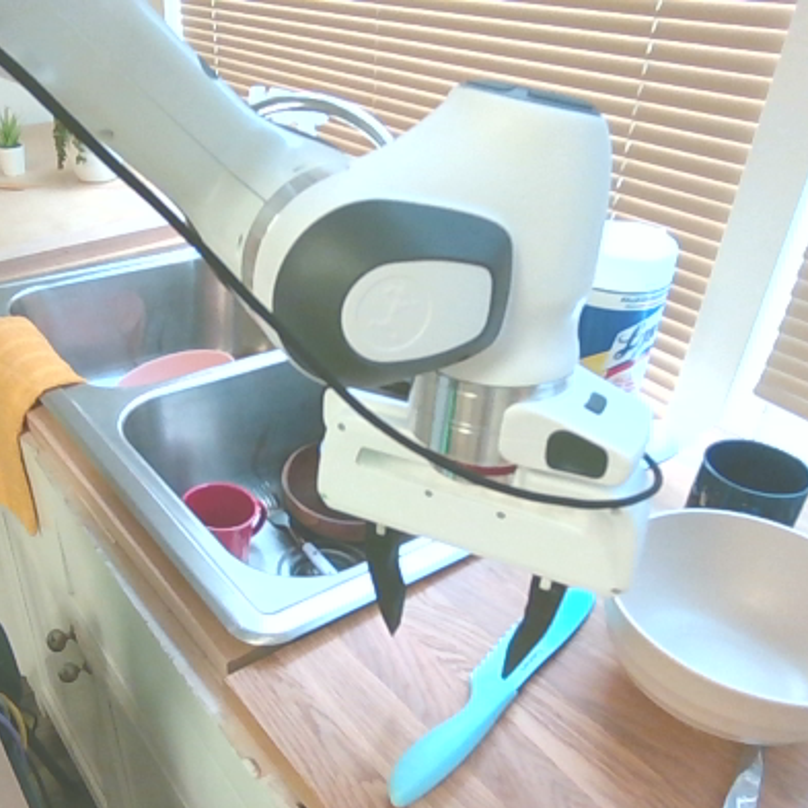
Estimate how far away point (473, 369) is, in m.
0.403
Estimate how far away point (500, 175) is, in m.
0.348
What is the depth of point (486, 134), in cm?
34.5
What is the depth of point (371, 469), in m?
0.499
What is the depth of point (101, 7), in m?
0.344
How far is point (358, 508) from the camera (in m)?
0.519
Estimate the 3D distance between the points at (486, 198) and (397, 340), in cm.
7.1
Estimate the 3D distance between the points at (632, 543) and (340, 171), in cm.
24.0
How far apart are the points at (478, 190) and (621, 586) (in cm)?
22.9
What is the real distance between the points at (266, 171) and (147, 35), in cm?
7.9
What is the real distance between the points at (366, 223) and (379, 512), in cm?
21.9
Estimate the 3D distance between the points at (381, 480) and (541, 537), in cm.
10.0
